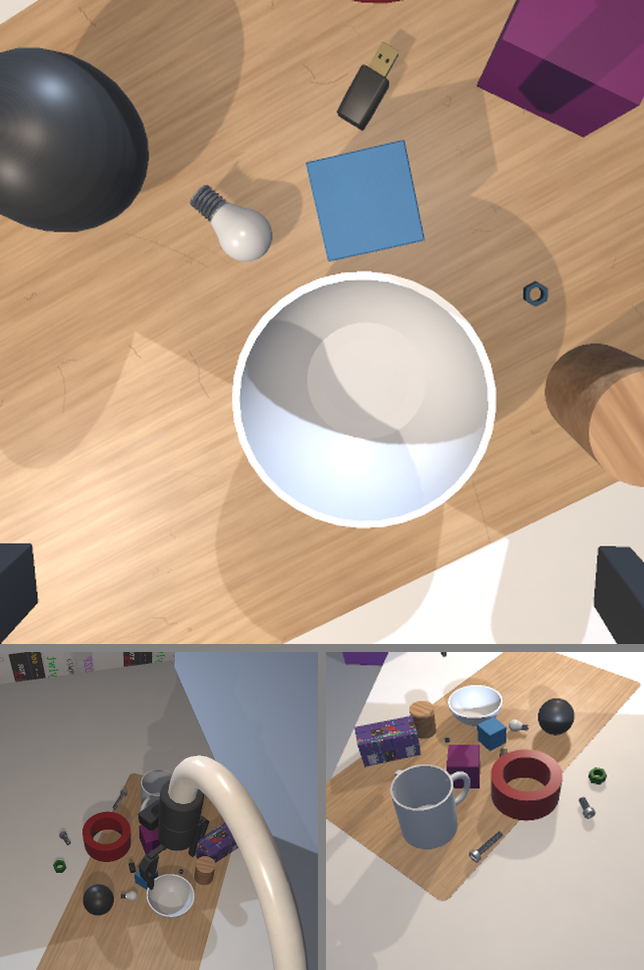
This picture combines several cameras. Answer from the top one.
Input: How far past the fingertips, in the pointing direction, is the bowl in inches?
Output: approx. 5.7 inches
Input: How far must I translate sideways so my jaws align with the block at [581, 58] in inches?
Output: right: 3.2 inches
Input: For the next grasp on the cylinder, shift left or shift right?
Output: right
Input: For pointing straight at the bulb, is the needed shift up or down in the camera frame?
Output: up
